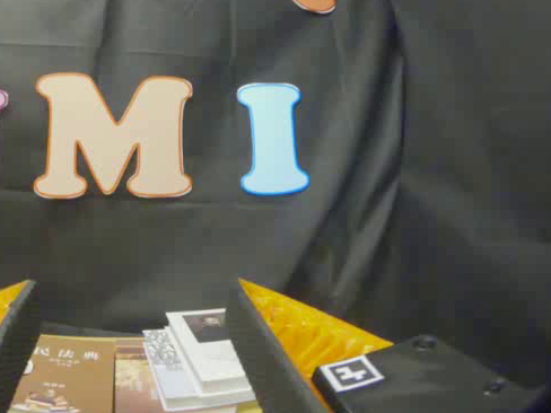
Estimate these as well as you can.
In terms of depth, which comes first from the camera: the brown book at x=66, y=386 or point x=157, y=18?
The brown book at x=66, y=386.
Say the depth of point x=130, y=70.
77.7 cm.
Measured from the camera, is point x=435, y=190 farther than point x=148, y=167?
Yep.
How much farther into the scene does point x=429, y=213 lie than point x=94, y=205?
17.8 cm.
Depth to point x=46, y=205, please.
73.2 cm.
